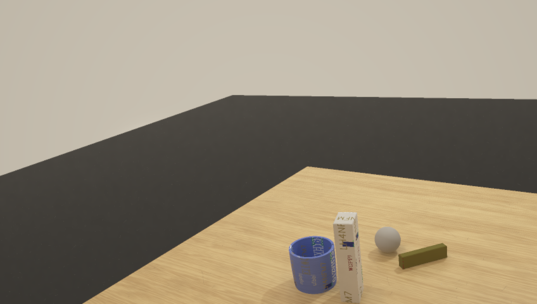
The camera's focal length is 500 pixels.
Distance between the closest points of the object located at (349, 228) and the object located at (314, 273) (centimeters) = 1.4
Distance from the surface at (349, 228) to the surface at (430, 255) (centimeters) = 17.6
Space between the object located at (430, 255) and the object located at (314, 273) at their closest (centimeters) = 9.5
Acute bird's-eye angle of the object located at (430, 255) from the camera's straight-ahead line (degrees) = 78
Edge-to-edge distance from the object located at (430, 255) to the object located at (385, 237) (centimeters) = 2.7
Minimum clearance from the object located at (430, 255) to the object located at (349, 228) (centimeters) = 7.3
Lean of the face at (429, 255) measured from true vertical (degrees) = 0
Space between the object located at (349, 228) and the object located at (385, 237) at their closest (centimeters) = 9.0
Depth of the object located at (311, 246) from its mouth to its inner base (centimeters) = 5.3
